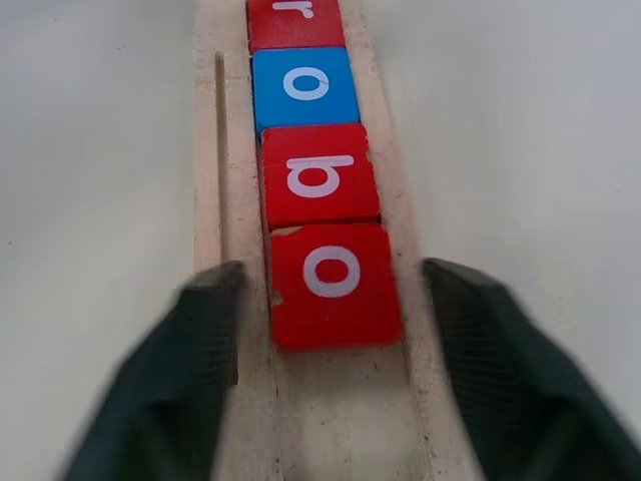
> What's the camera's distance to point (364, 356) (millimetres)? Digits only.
98
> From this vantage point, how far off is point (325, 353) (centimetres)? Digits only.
9.7
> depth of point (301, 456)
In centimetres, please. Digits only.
8.9
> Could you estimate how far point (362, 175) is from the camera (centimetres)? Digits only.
10.6
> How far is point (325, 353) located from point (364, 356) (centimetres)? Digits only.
1.0
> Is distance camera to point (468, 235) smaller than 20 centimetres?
Yes
